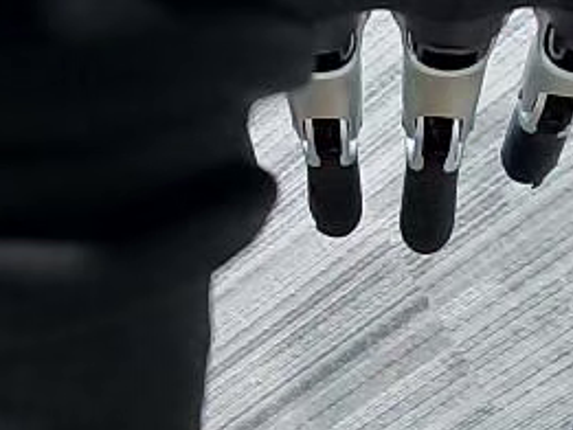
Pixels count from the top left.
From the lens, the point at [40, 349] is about 5.1 cm away.
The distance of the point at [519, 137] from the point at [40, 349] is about 13.6 cm.
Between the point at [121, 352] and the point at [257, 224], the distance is 1.7 cm.
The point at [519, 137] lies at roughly 16.1 cm from the camera.
